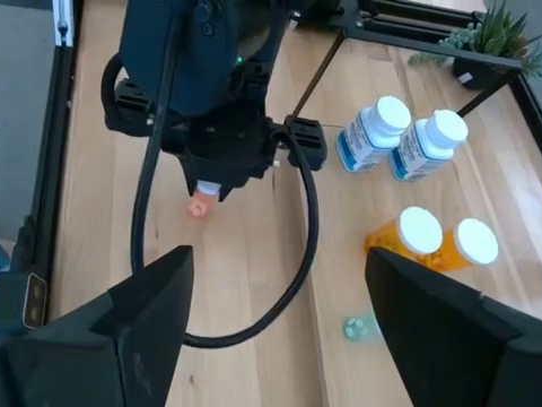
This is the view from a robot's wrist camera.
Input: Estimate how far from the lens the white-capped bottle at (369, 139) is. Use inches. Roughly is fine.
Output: The white-capped bottle at (369, 139) sits about 15in away.
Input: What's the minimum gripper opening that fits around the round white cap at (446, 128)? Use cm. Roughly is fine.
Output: I'd say 4cm.
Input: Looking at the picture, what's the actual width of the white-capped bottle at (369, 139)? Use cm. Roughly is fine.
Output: That'd be about 5cm.
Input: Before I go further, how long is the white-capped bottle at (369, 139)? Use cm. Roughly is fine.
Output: 9cm.
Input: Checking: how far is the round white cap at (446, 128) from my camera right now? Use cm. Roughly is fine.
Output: Roughly 37cm.
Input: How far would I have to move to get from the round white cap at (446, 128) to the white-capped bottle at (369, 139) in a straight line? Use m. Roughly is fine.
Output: Just about 0.08m.
